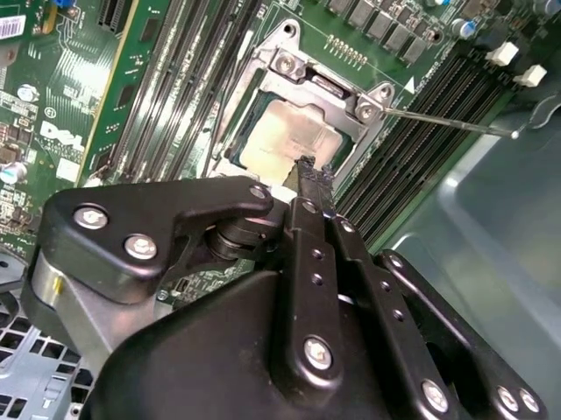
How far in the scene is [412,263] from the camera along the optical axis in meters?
0.201

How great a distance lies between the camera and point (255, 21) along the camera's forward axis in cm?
15.0

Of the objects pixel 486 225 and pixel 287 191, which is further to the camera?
pixel 486 225

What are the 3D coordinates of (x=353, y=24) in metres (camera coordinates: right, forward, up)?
(0.033, 0.152, 0.081)

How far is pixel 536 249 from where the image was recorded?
0.146 metres

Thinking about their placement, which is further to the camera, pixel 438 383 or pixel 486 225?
pixel 486 225

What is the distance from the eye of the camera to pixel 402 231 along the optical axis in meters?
0.217

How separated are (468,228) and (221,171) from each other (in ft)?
0.431

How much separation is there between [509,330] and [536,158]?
8.1cm

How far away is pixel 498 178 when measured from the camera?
17.7 centimetres

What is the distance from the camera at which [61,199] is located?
0.233 feet

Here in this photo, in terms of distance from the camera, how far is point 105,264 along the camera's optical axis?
65 mm

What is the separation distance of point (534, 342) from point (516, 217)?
57mm

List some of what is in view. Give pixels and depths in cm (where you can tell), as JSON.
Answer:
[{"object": "silver cpu cover", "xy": [282, 64], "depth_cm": 15.8}, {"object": "thin wire locking lever", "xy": [447, 122]}]

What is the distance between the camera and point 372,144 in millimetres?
186

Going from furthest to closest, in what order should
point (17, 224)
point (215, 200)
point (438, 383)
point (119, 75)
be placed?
point (17, 224)
point (119, 75)
point (215, 200)
point (438, 383)

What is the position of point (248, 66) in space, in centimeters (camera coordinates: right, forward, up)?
(-1.4, 15.9, 6.5)

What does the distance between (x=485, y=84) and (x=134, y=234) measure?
0.179 m
